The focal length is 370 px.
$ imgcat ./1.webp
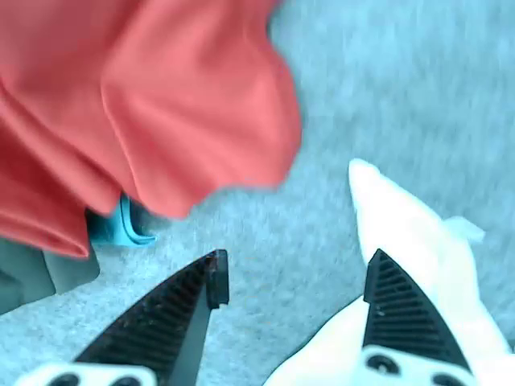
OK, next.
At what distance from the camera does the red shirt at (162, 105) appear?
5.7 inches, roughly.
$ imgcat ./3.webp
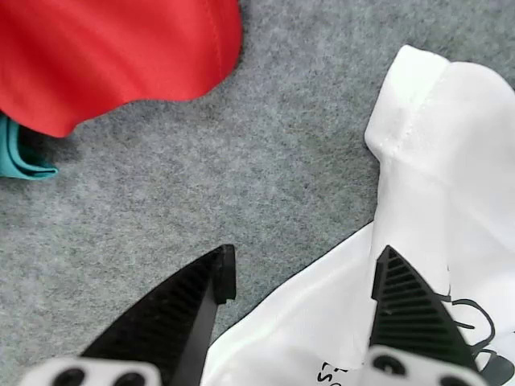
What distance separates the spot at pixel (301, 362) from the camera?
8.0 inches.
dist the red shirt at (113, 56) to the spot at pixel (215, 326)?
About 6.1 inches, straight-line.
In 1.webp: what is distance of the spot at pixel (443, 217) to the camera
8.0 inches.
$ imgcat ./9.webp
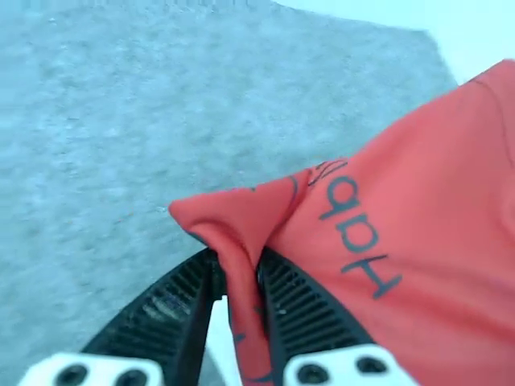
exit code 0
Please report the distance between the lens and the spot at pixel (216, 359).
Estimated at 7.3 inches.
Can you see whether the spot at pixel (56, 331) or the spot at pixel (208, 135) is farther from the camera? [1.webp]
The spot at pixel (56, 331) is further.
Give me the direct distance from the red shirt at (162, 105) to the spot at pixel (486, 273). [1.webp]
It comes to 8.3 inches.
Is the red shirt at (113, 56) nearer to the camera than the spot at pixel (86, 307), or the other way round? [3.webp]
The red shirt at (113, 56), by the look of it.
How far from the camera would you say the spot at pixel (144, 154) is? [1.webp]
5.7 inches, roughly.
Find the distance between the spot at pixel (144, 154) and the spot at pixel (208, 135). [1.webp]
Around 1.0 inches.
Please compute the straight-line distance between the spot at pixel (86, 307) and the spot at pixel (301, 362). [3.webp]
~4.9 inches
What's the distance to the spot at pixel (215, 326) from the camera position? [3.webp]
Roughly 8.3 inches.
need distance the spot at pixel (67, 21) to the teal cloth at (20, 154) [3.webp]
The distance is about 2.8 inches.
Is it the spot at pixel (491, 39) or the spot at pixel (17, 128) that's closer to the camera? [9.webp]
The spot at pixel (17, 128) is nearer the lens.
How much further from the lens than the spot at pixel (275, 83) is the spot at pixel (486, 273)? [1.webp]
Looks like 2.6 inches.
